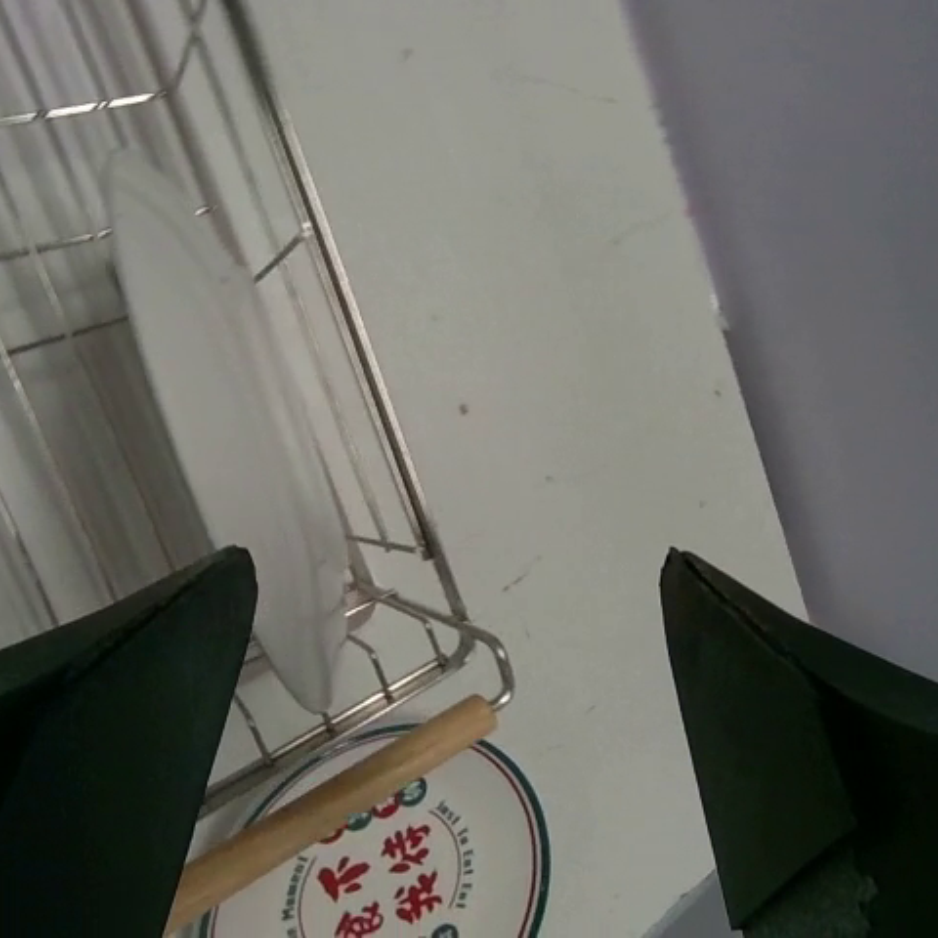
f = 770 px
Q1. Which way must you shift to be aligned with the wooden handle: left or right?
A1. Left.

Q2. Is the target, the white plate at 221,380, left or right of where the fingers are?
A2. Left.

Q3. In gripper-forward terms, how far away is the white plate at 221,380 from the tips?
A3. ~6.3 cm.

